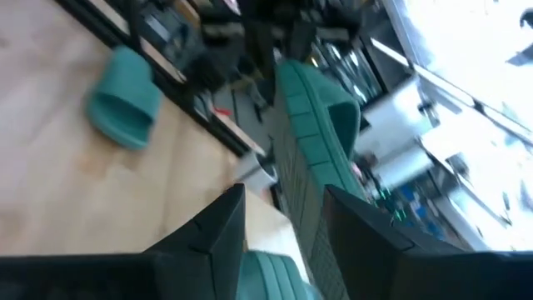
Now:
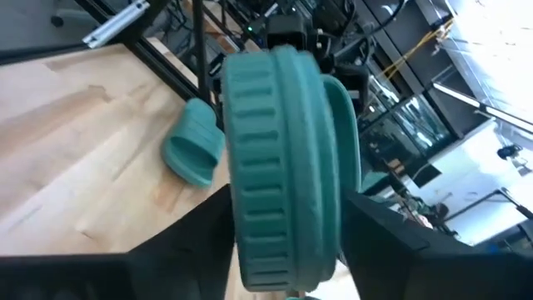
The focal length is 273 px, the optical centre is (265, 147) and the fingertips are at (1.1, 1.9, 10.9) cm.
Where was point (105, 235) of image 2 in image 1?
[21, 209]
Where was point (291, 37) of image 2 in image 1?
out of view
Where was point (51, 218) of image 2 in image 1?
out of view
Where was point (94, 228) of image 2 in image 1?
[7, 202]
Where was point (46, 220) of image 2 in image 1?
out of view
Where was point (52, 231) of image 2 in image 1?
out of view
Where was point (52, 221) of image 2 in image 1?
out of view
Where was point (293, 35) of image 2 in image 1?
out of view
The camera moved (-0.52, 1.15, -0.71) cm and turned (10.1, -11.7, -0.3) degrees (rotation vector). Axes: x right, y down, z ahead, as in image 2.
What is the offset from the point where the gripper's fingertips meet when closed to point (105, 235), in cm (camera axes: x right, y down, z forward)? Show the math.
Same point in image 1: (21, 209)
Lens distortion: small
Without the rotation = (21, 209) rotated by (-10.1, 11.7, 0.3) degrees = (97, 248)
Disparity in y = 248 − 235 = 13 px
Pixels from centre = 248 − 147 = 101 px
Depth = (focal length × move down − pixels from centre × move ahead) / disparity = (273 × 1.15 − 101 × (-0.71)) / 13 = (313.95 − (-71.71)) / 13 = 385.66 / 13 = 29.7 cm
Right of the camera ≈ -17.6 cm
Down from the camera ≈ 9.7 cm
Offset = (right, down, depth) − fingertips = (-17.6, 9.7, 29.7) − (1.1, 1.9, 10.9) = (-18.7, 7.8, 18.8) cm
Would closing now pinch that exact spot? no
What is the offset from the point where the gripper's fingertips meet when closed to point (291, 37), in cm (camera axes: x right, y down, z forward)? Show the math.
Same point in image 1: out of view, so can't triangulate
Depth ≈ 30.1 cm
Right of the camera = (x − centre x) × depth / focal length = (291 − 265) × 30.1 / 273 = 2.9 cm
Down from the camera = (y − centre y) × depth / focal length = (37 − 147) × 30.1 / 273 = -12.1 cm
Offset = (right, down, depth) − fingertips = (2.9, -12.1, 30.1) − (1.1, 1.9, 10.9) = (1.8, -14.0, 19.2) cm
Would closing now pinch that exact spot? no
